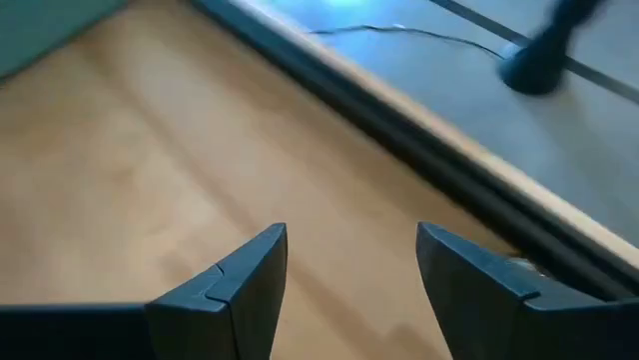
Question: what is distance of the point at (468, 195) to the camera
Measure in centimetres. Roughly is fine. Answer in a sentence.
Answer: In camera coordinates, the point at (468, 195) has a depth of 18 centimeters.

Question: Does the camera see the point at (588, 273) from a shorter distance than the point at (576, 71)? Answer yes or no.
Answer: Yes.

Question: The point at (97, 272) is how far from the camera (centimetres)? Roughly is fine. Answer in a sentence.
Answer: Relative to the camera, the point at (97, 272) sits at a depth of 18 centimeters.

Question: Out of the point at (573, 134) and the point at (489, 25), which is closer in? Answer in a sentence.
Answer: Between the point at (573, 134) and the point at (489, 25), the lens is nearest to the point at (573, 134).

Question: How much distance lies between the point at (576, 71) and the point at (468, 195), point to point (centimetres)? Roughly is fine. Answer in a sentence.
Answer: The distance separating the point at (576, 71) and the point at (468, 195) is roughly 163 centimeters.

